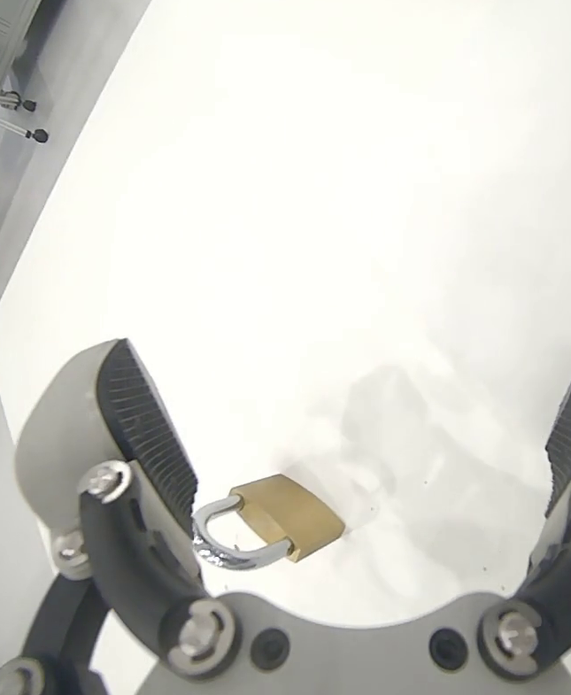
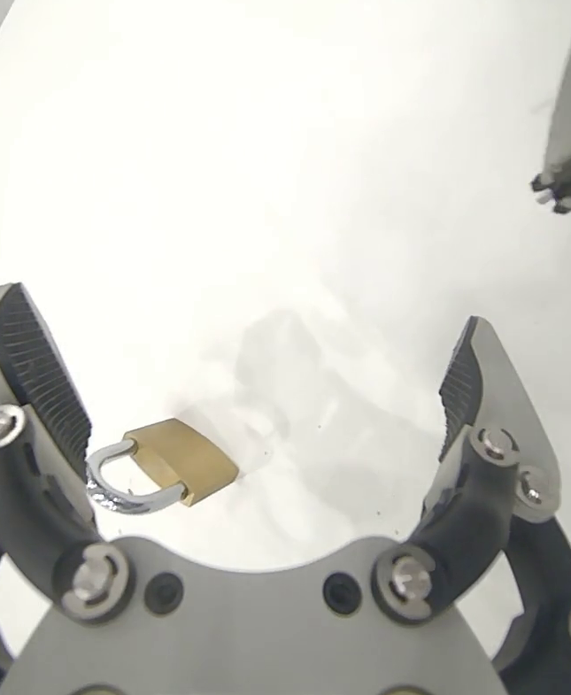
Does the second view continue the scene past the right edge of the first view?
yes
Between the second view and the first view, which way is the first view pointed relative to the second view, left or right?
left
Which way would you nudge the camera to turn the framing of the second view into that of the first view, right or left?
left
